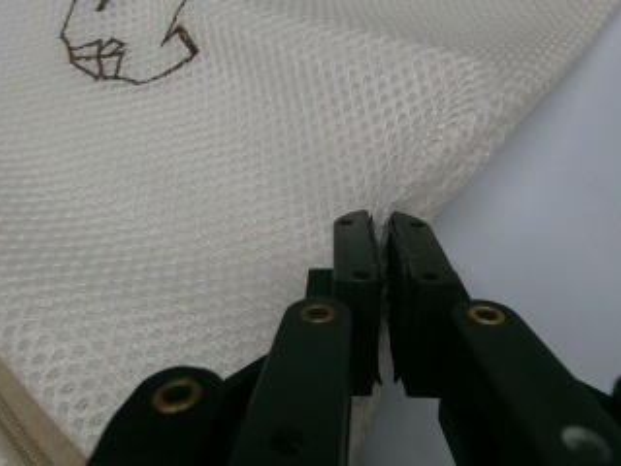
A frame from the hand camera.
Query: I'm trying to figure out if the surface at (162, 430) or the surface at (187, 270) is closer to the camera. Which?
(1) the surface at (162, 430) (2) the surface at (187, 270)
Result: 1
Query: Which is at a greater distance from the camera, the surface at (513, 230) or the surface at (49, 39)?
(1) the surface at (49, 39) (2) the surface at (513, 230)
Result: 1
Query: Using depth, how far is the surface at (187, 270) from the surface at (125, 426)?
(1) 14cm (2) 4cm (3) 7cm (4) 25cm
Result: 3
Query: Find the depth of the surface at (125, 426).
(1) 5cm (2) 12cm
Result: 1
Query: What's the as-the-crow-flies distance from the surface at (162, 430) to the surface at (348, 158)?
(1) 6cm (2) 9cm
Result: 2
Query: Need depth of the surface at (348, 158) from the camera.
(1) 7cm (2) 13cm (3) 2cm (4) 4cm
Result: 2
Query: Tell me the distance from the camera to the surface at (563, 22).
(1) 2cm (2) 8cm (3) 17cm (4) 4cm
Result: 3
